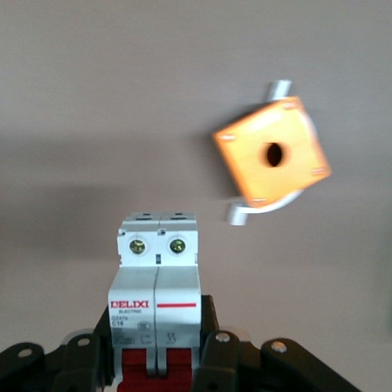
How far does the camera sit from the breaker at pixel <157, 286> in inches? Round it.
5 inches.
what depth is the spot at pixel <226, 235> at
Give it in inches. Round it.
14 inches.
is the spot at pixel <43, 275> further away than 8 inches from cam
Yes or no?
Yes.
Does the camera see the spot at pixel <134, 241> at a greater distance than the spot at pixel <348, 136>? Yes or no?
No.
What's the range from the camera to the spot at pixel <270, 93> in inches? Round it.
13 inches.
